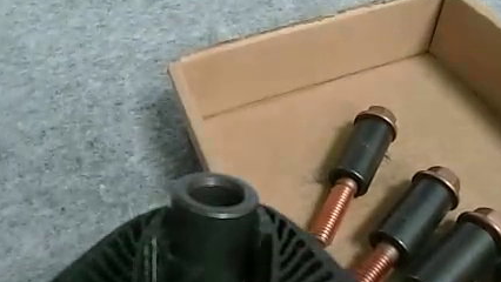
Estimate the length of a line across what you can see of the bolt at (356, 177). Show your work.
Real span: about 1.6 cm
Opposite edges: (334, 166), (370, 184)
Apparent span = sqrt((370 - 334)^2 + (184 - 166)^2) = 40 px
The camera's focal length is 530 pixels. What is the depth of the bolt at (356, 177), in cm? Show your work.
Distance from the camera = focal length * real span / apparent span = 530 * 1.6 / 40 = 21.2 cm
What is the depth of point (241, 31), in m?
0.329
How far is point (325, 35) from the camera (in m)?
0.266
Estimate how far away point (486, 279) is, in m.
0.196
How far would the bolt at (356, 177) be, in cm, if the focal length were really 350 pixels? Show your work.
Distance from the camera = focal length * real span / apparent span = 350 * 1.6 / 40 = 14.0 cm
